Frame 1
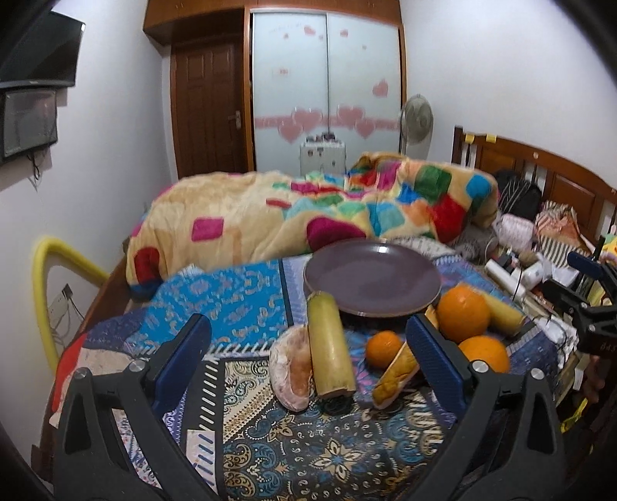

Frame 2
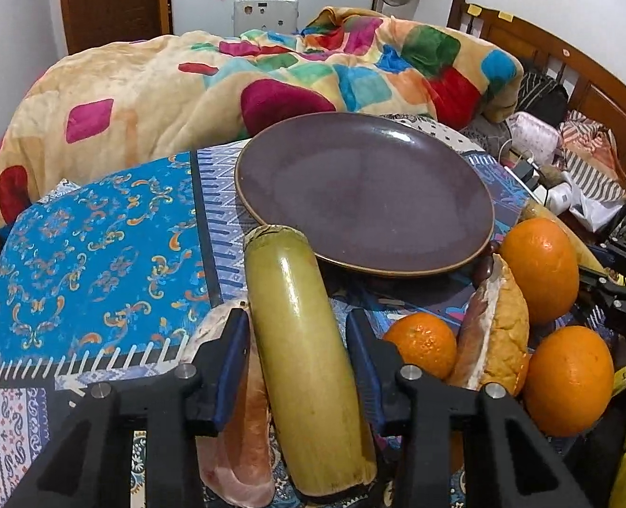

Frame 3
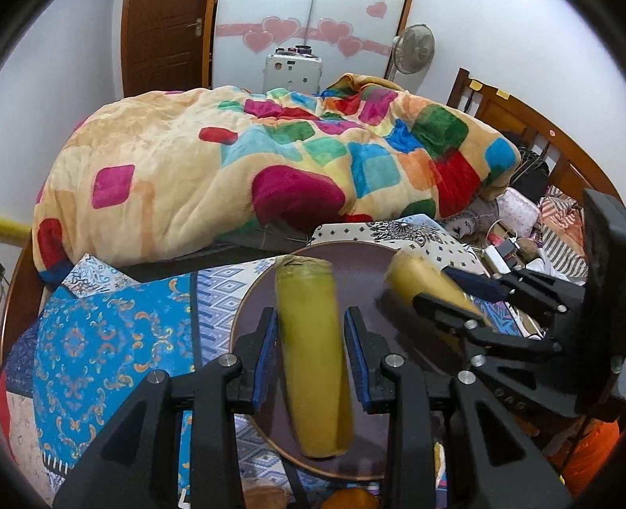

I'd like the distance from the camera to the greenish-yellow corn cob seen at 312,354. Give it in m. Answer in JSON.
{"result_m": 0.105}
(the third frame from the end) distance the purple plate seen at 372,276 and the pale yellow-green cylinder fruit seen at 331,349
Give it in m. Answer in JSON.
{"result_m": 0.172}
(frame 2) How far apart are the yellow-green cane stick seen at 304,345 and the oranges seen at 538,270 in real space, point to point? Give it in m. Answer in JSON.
{"result_m": 0.133}
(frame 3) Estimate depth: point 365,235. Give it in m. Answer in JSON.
{"result_m": 0.312}
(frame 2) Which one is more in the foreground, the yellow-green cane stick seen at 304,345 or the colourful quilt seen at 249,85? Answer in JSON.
{"result": "yellow-green cane stick"}
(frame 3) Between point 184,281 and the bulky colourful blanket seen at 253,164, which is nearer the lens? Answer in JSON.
{"result": "point 184,281"}
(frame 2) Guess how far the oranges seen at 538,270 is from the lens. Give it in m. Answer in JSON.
{"result_m": 0.126}
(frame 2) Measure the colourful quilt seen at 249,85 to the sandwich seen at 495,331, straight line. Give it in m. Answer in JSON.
{"result_m": 0.420}
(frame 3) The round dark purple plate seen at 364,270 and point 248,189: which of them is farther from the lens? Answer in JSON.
{"result": "point 248,189"}
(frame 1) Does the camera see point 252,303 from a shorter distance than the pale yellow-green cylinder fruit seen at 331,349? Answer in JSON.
{"result": false}
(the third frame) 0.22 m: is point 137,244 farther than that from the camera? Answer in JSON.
{"result": true}
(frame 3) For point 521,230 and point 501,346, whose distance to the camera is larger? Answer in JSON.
{"result": "point 521,230"}
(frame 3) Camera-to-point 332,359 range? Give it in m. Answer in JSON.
{"result_m": 0.108}
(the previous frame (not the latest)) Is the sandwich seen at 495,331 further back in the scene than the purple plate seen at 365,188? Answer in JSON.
{"result": false}
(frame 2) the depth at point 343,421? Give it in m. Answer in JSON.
{"result_m": 0.085}
